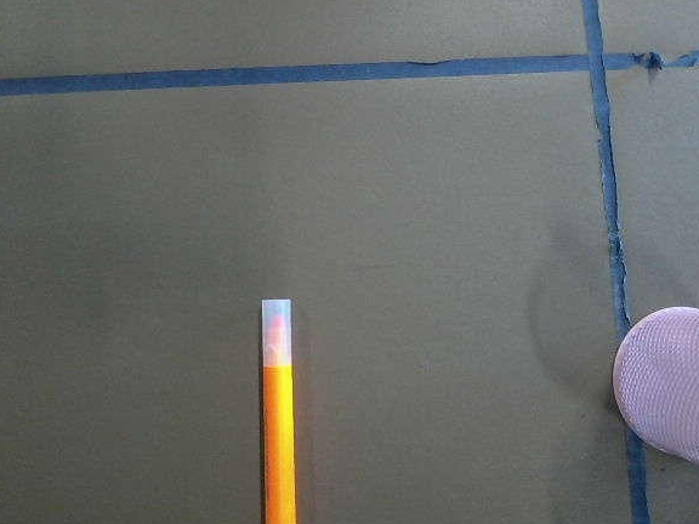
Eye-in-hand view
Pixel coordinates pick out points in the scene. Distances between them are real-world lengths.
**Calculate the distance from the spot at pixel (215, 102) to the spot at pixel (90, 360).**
Approx. 6.3 inches.

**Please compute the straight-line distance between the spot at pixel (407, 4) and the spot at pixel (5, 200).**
Approx. 10.1 inches.

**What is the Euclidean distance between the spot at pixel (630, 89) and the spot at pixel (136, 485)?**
Approx. 14.1 inches.

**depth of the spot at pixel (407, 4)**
Approx. 13.1 inches.

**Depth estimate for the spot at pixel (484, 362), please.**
Approx. 12.4 inches.

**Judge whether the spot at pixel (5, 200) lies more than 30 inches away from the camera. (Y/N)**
N.

